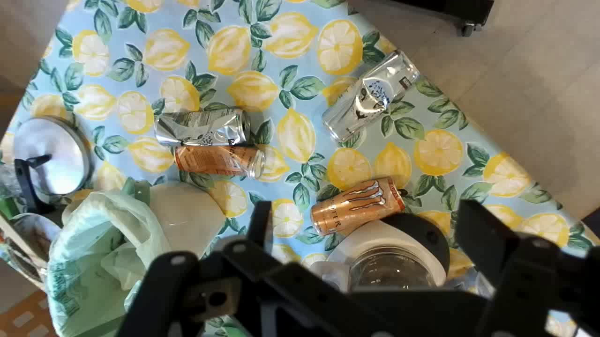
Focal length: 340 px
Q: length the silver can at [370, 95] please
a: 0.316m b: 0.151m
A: b: 0.151m
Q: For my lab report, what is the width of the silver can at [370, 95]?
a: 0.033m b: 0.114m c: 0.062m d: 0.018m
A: c: 0.062m
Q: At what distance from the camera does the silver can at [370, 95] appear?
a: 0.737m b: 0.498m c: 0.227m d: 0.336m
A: b: 0.498m
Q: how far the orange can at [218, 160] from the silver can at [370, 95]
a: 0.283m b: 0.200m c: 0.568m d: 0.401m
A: a: 0.283m
